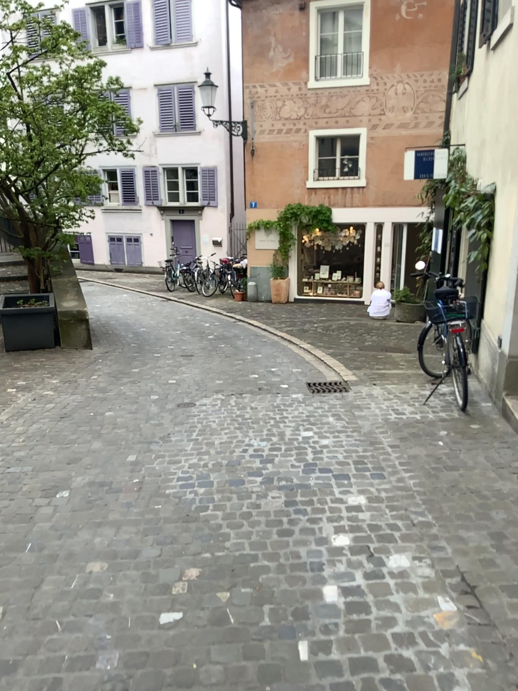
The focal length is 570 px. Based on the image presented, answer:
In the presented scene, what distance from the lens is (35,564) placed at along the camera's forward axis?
269 cm

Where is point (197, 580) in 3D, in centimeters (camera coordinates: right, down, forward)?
(-27, 107, 252)

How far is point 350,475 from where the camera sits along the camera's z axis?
141 inches

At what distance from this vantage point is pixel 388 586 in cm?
242

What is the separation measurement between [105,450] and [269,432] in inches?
48.2

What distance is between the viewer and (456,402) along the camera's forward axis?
16.3 ft

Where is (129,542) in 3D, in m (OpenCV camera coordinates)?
(-0.64, 1.02, 2.85)

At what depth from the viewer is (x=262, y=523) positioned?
300 cm

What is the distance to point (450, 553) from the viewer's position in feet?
8.68

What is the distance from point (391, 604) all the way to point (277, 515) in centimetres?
90

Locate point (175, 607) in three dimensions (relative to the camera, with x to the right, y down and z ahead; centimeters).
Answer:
(-34, 111, 234)

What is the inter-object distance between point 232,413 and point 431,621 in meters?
2.84

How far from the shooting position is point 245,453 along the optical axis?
156 inches

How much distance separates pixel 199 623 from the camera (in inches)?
88.1

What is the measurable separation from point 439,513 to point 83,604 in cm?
182

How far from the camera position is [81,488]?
11.4 ft
